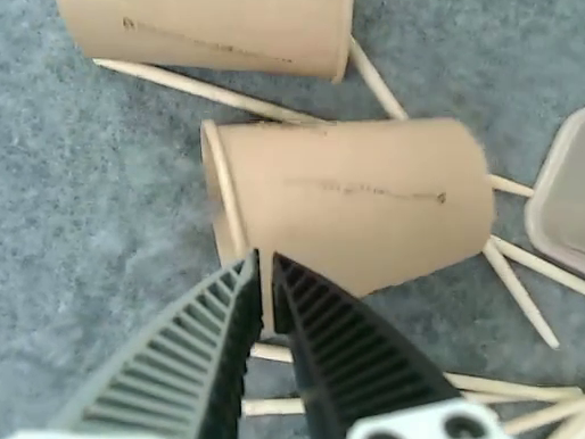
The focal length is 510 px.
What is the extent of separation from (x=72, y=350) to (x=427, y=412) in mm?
161

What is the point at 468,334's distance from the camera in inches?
8.92

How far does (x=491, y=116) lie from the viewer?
22.8cm

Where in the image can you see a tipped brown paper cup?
[347, 205]

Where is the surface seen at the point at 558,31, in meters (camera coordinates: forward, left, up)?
(0.234, -0.124, 0.088)

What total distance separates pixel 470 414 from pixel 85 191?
16.7 cm

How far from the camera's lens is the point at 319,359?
0.095 m

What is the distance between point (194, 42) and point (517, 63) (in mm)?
150

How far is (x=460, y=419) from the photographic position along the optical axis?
7.7 centimetres

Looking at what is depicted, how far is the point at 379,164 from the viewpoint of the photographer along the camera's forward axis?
16.5 centimetres

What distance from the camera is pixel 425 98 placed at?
223 millimetres

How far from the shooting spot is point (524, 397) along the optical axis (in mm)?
226

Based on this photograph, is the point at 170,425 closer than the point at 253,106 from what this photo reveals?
Yes

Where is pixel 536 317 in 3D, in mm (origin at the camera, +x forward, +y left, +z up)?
(231, -111, -45)

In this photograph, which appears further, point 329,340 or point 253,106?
point 253,106

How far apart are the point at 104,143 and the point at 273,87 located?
70 millimetres

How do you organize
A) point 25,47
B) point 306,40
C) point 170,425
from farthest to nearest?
point 25,47
point 306,40
point 170,425

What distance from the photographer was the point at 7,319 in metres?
0.196
